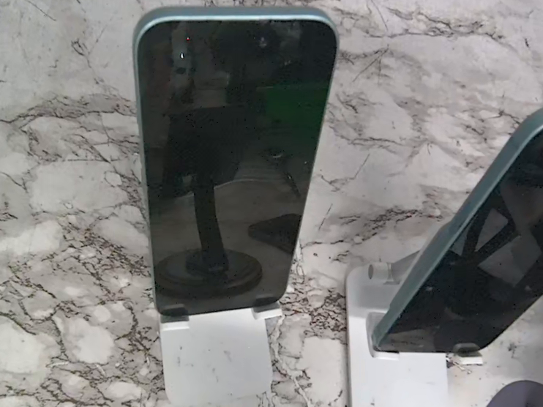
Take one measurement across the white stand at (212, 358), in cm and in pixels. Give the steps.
Physical size ~ 6.5 cm
Edges: (163, 365), (270, 352)
Size in the image = sqrt((270 - 163)**2 + (365 - 352)**2) = 108 px
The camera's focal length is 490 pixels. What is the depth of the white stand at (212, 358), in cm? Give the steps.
Depth = focal length * physical size / size in the image = 490 * 6.5 / 108 = 29.5 cm
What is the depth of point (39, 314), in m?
0.292
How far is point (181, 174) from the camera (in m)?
0.193
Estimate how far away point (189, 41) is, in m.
0.157
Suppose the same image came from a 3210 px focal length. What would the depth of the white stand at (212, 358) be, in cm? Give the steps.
Depth = focal length * physical size / size in the image = 3210 * 6.5 / 108 = 193.2 cm
